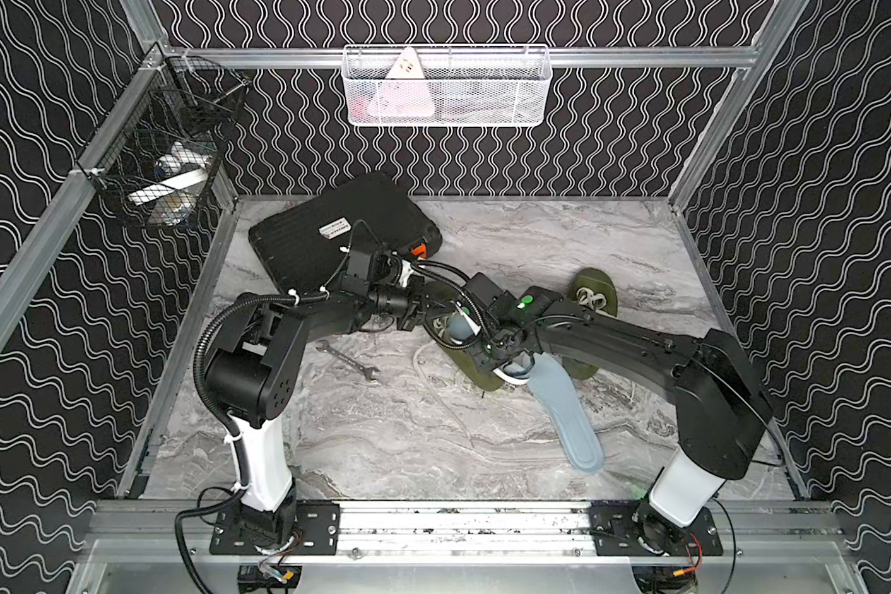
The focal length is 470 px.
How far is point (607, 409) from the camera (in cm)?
88.9
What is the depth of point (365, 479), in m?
0.81
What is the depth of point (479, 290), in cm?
69.5
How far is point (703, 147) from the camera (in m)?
1.11
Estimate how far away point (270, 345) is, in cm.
52.7
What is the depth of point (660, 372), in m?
0.49
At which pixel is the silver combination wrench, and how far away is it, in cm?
(368, 370), 92.7 cm
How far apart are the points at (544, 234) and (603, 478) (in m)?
0.55
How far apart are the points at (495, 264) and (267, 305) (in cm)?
63.7
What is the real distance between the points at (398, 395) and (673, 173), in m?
0.89
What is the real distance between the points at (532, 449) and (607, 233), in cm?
56.9
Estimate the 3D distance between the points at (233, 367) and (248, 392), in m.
0.03
